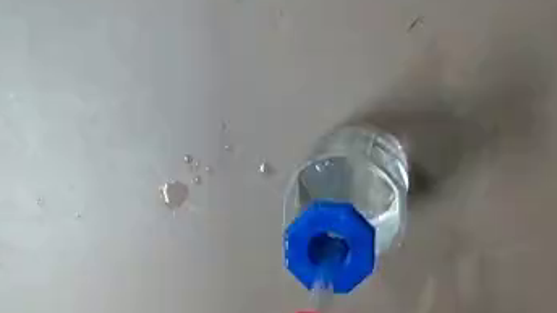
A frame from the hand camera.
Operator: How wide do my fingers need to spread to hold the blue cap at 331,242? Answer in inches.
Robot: 1.3
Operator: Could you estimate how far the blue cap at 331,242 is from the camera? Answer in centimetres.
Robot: 24.3
